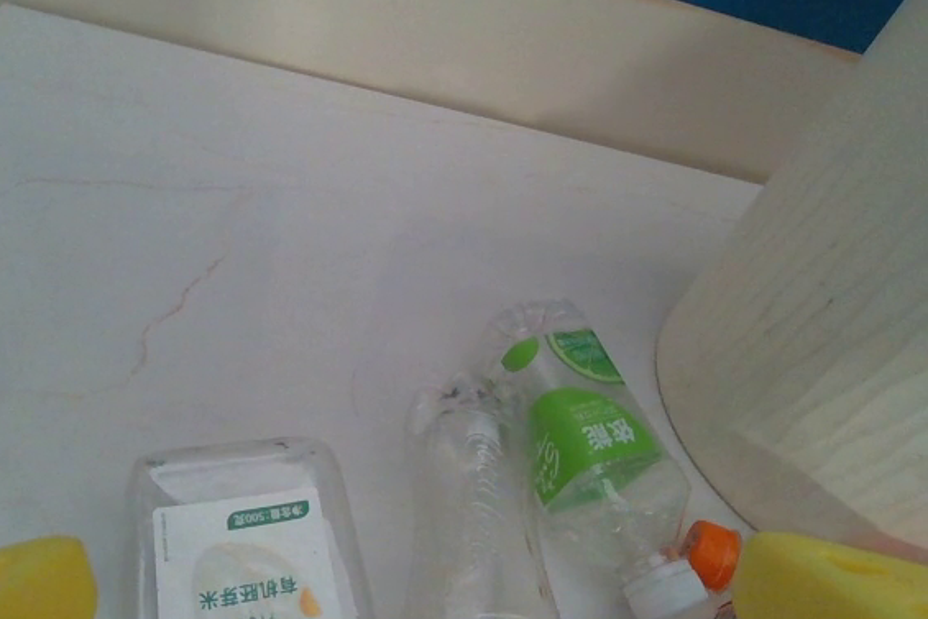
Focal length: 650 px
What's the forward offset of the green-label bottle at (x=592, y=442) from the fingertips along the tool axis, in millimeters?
173mm
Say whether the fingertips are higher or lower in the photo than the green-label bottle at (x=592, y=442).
Lower
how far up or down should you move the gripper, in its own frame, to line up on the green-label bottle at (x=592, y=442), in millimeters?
102mm down
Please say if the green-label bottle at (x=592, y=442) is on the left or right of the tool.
Right
